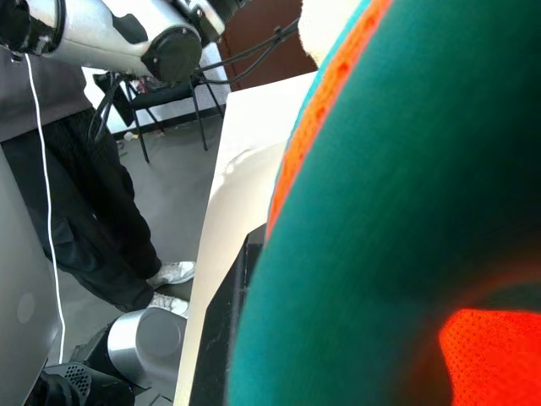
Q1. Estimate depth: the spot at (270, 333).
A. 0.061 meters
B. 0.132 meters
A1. A.

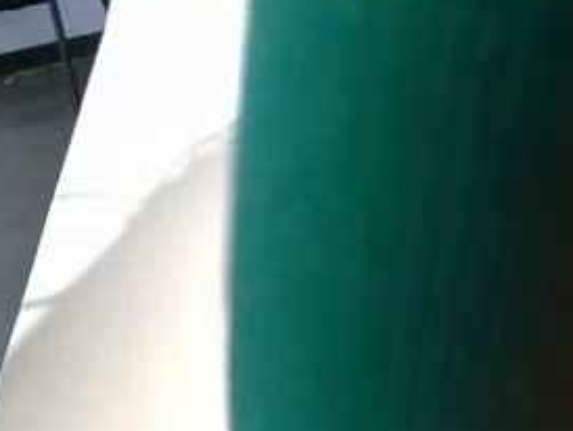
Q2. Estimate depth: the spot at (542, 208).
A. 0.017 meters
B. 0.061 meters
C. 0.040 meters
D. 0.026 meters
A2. B.

